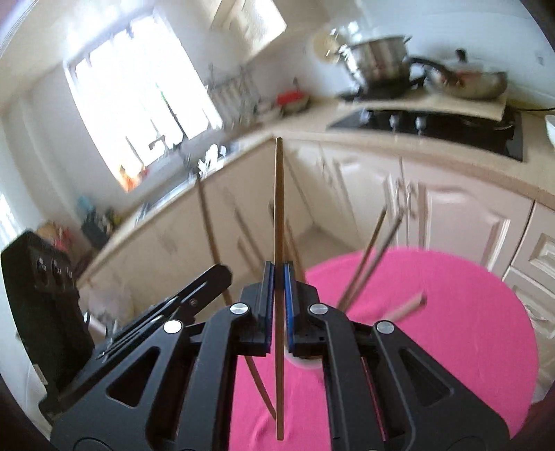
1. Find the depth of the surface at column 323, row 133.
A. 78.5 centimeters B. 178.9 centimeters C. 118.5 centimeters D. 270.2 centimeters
A.
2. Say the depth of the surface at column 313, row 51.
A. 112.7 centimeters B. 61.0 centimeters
A.
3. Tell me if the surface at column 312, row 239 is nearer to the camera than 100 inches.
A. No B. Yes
B.
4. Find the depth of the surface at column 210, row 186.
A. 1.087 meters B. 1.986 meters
A.
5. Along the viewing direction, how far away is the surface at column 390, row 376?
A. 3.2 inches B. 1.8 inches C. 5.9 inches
B.
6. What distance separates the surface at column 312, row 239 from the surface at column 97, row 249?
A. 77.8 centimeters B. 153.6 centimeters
B.
